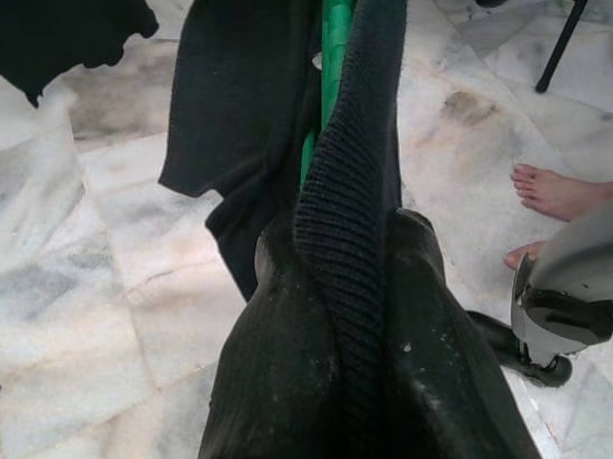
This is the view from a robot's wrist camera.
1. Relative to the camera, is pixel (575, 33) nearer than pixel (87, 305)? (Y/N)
N
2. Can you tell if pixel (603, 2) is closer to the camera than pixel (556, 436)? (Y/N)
N
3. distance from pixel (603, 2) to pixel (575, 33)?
Around 139 millimeters.
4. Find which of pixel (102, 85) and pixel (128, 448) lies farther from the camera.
The more distant is pixel (102, 85).
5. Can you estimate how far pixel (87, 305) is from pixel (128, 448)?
Close to 274 millimeters.
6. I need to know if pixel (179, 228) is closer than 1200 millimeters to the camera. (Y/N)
Y
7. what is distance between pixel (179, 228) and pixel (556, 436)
That's roughly 752 millimeters.
